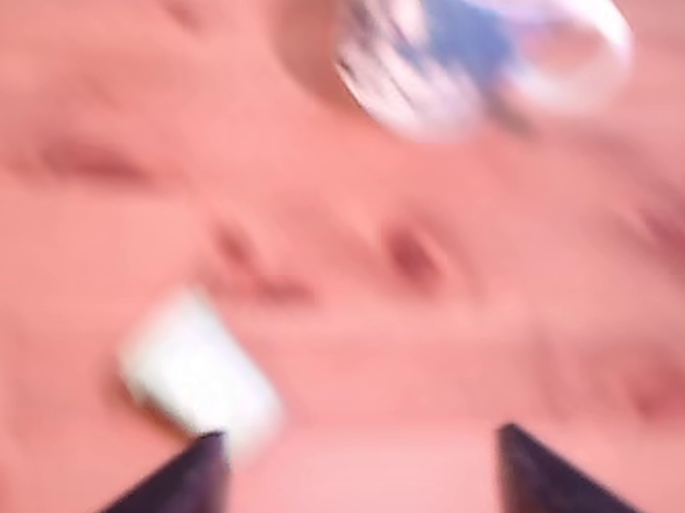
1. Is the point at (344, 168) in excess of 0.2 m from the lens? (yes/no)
yes
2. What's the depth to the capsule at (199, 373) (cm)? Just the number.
28.0
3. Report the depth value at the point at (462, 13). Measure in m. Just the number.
0.327
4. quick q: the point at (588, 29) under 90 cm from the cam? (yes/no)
yes
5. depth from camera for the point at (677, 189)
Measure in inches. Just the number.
16.4
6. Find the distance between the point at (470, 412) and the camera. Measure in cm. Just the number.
32.7
